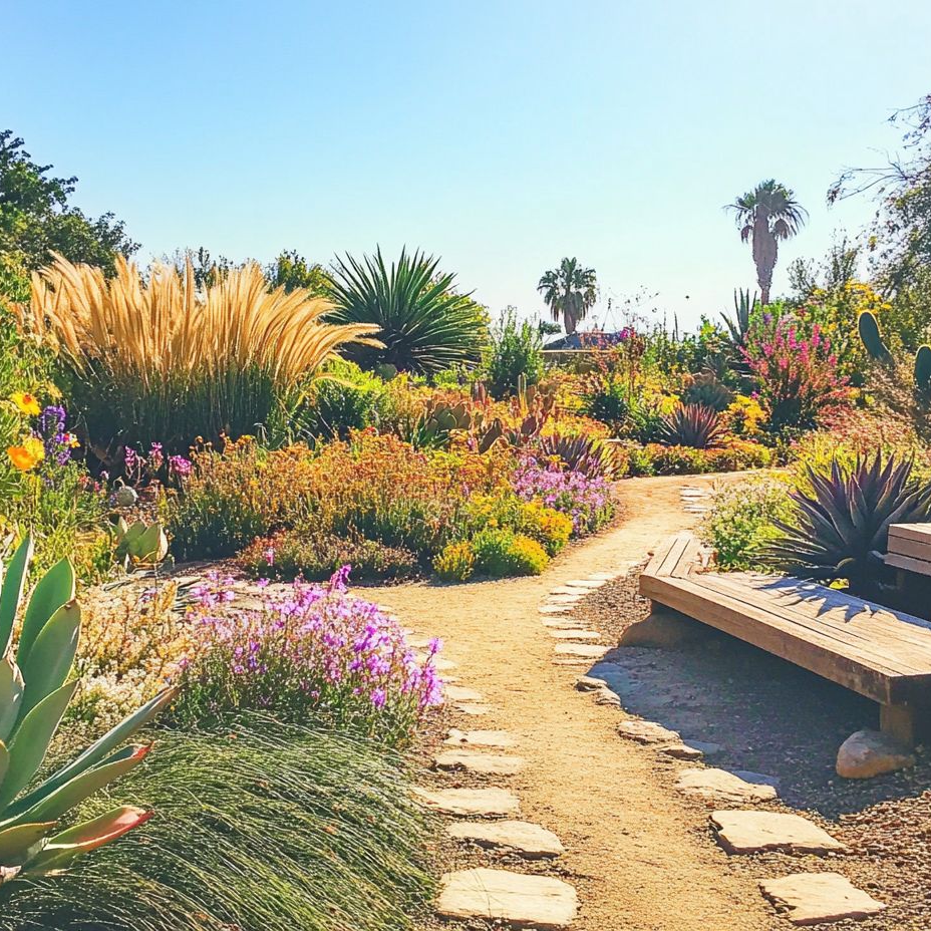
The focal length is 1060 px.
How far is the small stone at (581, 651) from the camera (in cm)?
598.6
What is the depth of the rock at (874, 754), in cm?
393.9
